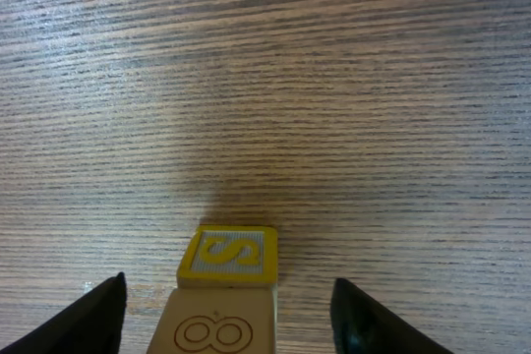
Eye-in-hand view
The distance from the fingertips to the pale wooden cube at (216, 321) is 1.5 centimetres.
